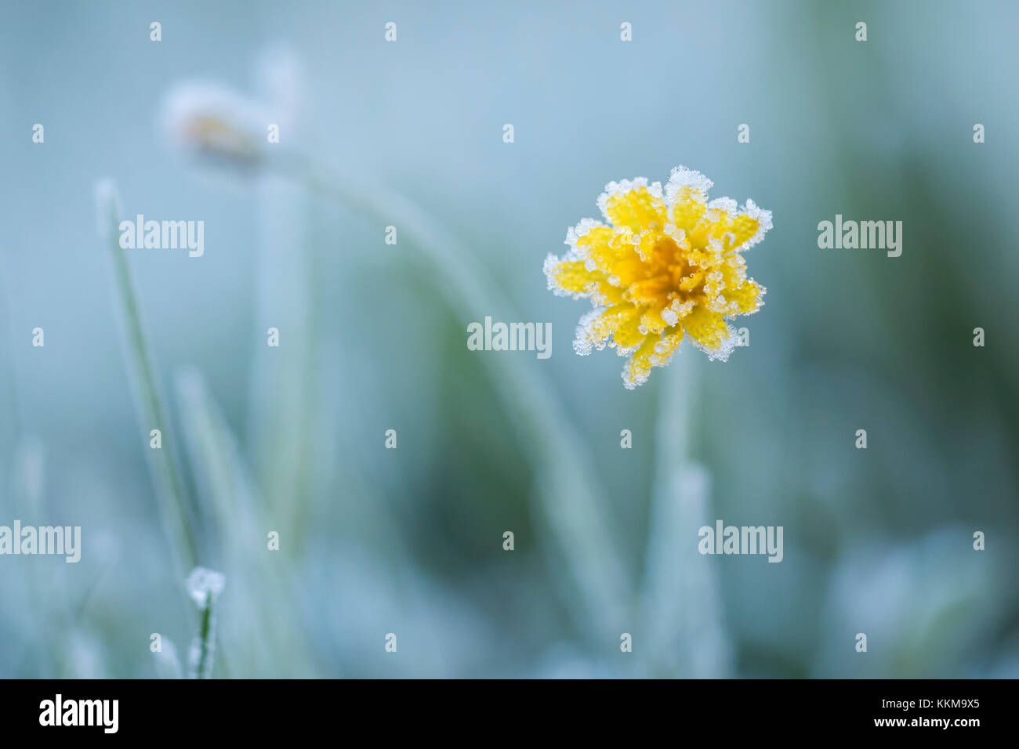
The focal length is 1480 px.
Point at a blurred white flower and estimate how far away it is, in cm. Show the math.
Pixel: (215, 122)
Edges: (163, 103), (266, 142)
Size in the image = √((266 − 163)² + (142 − 103)²) = 110 px
Actual size ≈ 1.2 cm
Depth = focal length × actual size ÷ size in the image = 1480 × 1.2 ÷ 110 = 16.1 cm
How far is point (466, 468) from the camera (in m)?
0.210
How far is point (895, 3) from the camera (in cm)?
23.3
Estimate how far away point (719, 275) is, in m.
0.121
